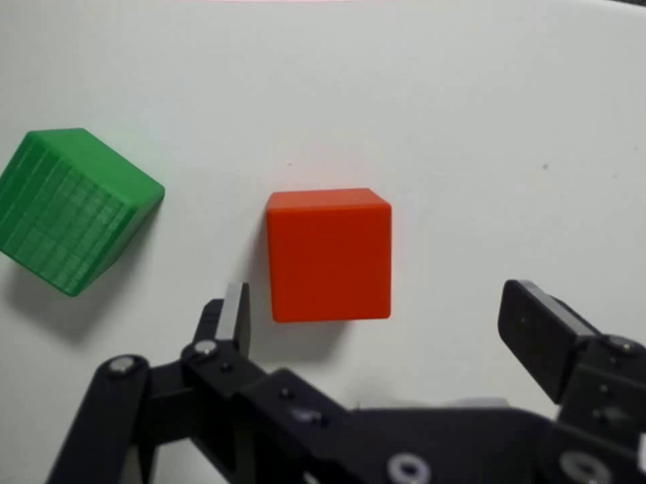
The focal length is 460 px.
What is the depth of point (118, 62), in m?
0.213
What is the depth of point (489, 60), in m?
0.212
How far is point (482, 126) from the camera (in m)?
0.219
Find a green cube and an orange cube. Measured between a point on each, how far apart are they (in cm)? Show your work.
Green cube: pixel (60, 208), depth ≈ 17.8 cm
Orange cube: pixel (329, 265), depth ≈ 18.3 cm
Offset in the image plane ≈ 10.6 cm
Depth offset = 18.3 − 17.8 = 0.5 cm
Total distance = √(offset in the image plane² + depth offset²) = √(10.6² + 0.5²) = 10.6 cm
